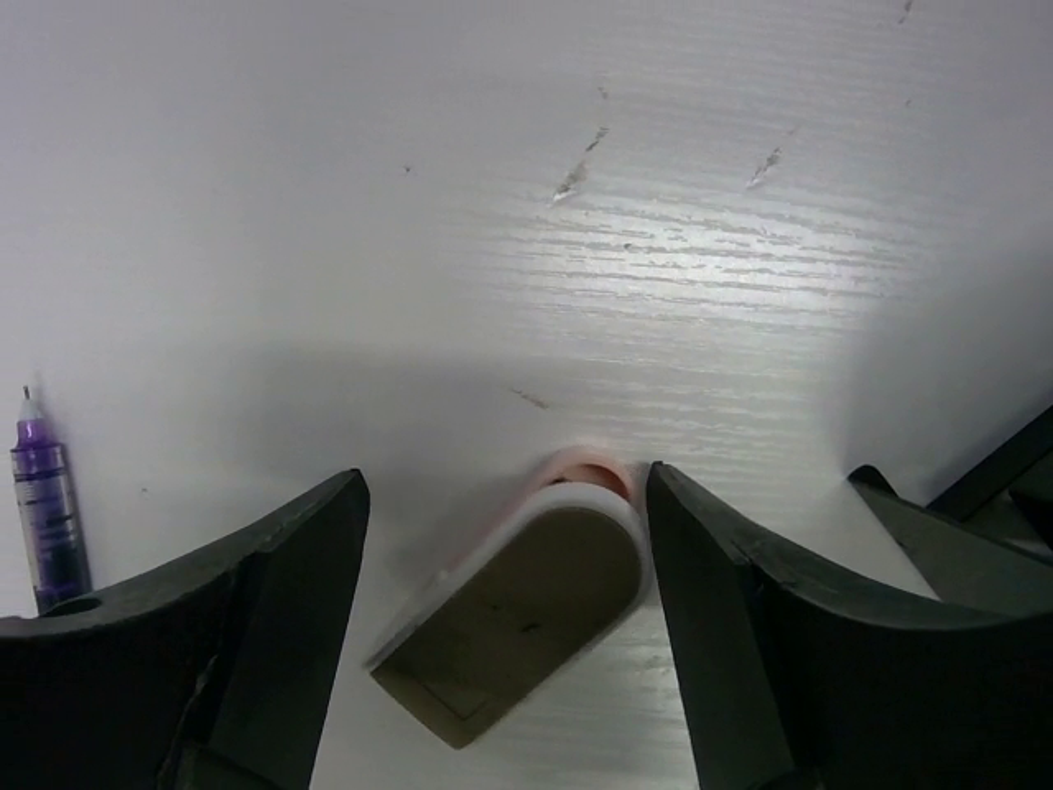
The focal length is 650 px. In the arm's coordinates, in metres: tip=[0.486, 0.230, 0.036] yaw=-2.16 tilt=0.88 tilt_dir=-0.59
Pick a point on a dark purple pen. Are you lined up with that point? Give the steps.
Dark purple pen: pixel (60, 575)
Going straight down, the gripper lands at: (507, 483)
Error right in the picture ≈ -0.101 m
Error up in the picture ≈ -0.020 m
Picture right, in the arm's axes = (cos(yaw), sin(yaw)) = (cos(-2.16), sin(-2.16)) = (-0.556, -0.831)
Picture up, in the arm's axes = (-sin(yaw), cos(yaw)) = (0.831, -0.556)
Move = error right × picture right + error up × picture up = -0.101 × (-0.556, -0.831) + (-0.020) × (0.831, -0.556) = (0.040, 0.095) m
Target = tip + move = (0.486, 0.230) + (0.040, 0.095) = (0.526, 0.325) m
Length of the move = √(0.040² + 0.095²) = 0.103 m
Lined up (within 0.02 m)? 0.103 ≥ 0.02, so no
